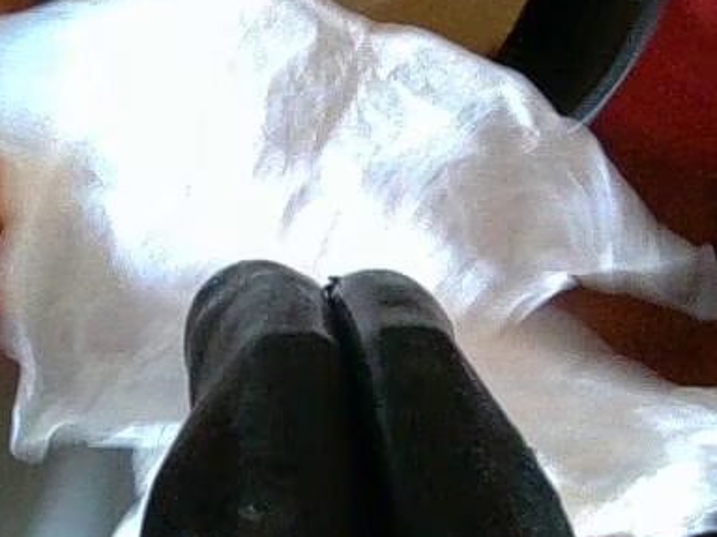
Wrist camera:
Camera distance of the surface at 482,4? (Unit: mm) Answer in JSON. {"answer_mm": 440}
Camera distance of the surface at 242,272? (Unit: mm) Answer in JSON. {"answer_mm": 94}
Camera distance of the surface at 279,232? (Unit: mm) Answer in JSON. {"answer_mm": 139}
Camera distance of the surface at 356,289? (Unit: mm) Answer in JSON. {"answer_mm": 88}
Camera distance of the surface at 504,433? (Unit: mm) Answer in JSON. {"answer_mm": 66}
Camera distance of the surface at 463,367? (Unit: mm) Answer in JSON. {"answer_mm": 73}
